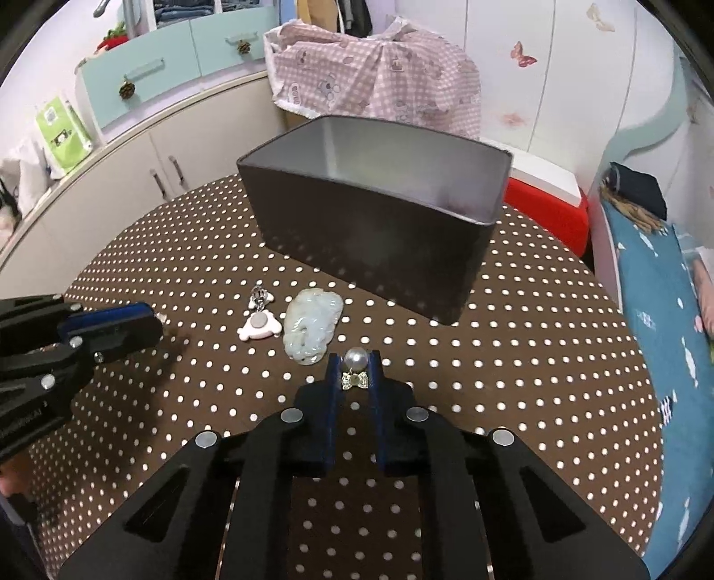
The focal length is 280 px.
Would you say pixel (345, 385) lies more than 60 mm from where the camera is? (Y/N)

Y.

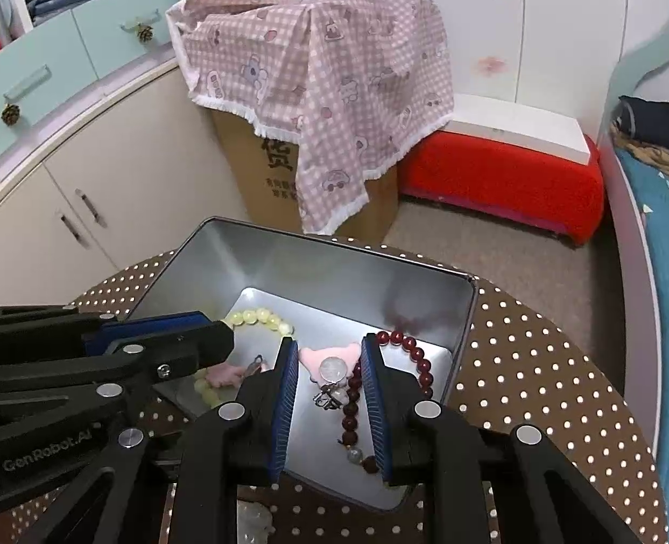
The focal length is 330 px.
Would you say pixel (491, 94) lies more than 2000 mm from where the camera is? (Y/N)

N.

